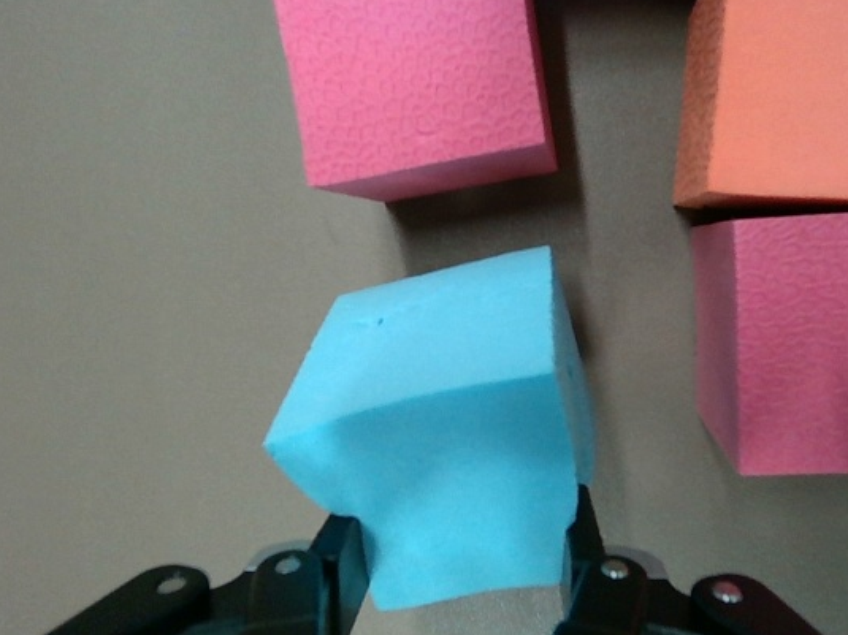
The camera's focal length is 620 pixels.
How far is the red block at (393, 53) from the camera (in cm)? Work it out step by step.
True span ≈ 5.9 cm
Edge pixels: (288, 73), (531, 28)
Span in pixels = sqrt((531 - 288)^2 + (73 - 28)^2) = 247 px
Depth = focal length * true span / span in pixels = 620 * 5.9 / 247 = 14.8 cm
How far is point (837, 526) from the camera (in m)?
0.20
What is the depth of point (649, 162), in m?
0.20
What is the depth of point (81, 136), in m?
0.22
